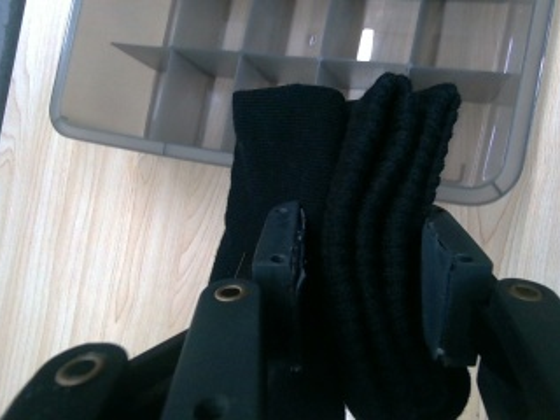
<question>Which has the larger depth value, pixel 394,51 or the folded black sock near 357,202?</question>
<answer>pixel 394,51</answer>
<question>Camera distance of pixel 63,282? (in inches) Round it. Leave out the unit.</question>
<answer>15</answer>
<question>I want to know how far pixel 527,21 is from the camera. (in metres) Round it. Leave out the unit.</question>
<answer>0.22</answer>
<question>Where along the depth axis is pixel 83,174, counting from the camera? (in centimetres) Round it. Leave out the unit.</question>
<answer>38</answer>
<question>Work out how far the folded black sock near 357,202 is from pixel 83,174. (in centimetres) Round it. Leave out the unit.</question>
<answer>35</answer>
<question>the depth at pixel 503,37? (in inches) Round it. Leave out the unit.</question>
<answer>10</answer>
